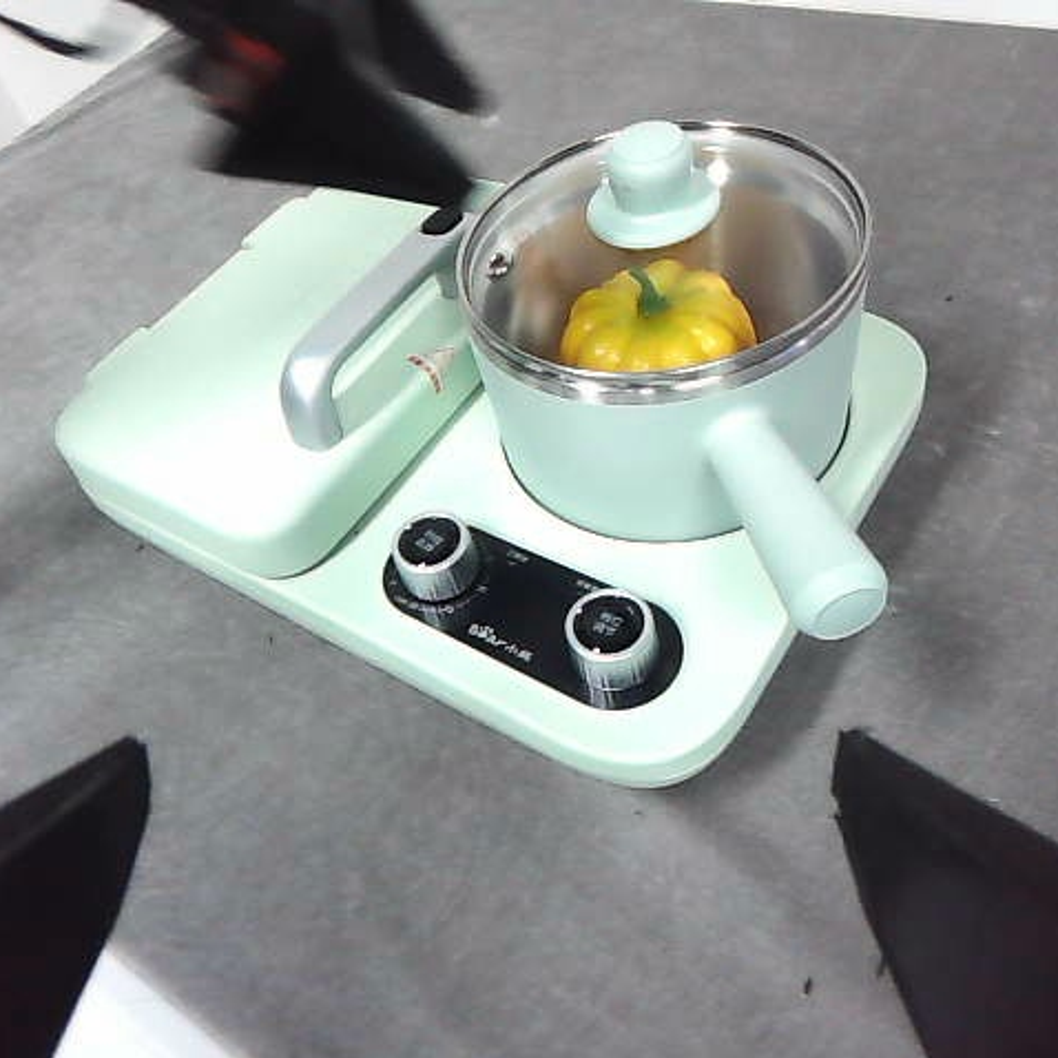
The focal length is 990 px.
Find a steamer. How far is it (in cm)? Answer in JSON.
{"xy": [649, 454], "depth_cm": 36.6}
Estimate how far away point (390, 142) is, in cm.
33.8
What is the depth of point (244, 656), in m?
0.482
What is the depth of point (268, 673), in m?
0.473
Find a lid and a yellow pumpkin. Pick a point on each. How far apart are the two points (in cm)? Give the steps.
Lid: at (658, 182), depth ≈ 34.8 cm
Yellow pumpkin: at (658, 319), depth ≈ 41.4 cm
Offset in the image plane ≈ 3.6 cm
Depth offset = 41.4 − 34.8 = 6.6 cm
Distance = √(offset in the image plane² + depth offset²) = √(3.6² + 6.6²) = 7.5 cm
